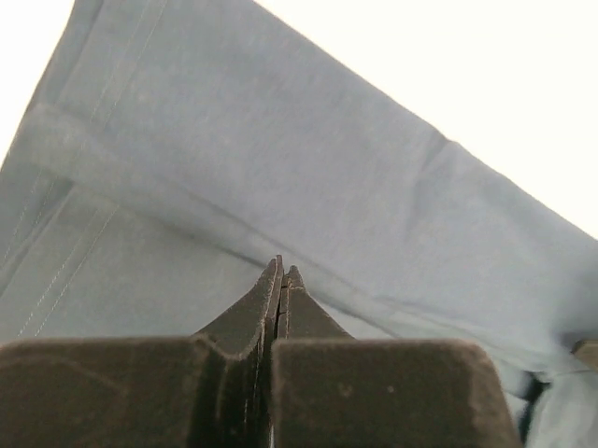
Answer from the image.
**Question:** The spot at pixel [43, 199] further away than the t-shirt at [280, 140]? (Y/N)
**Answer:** N

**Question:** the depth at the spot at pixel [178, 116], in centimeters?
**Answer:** 18.3

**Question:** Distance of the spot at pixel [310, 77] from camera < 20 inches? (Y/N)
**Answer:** Y

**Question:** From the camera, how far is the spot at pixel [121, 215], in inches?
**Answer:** 7.0

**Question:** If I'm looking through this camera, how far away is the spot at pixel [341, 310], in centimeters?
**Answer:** 21.9

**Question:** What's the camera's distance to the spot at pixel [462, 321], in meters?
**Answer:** 0.256

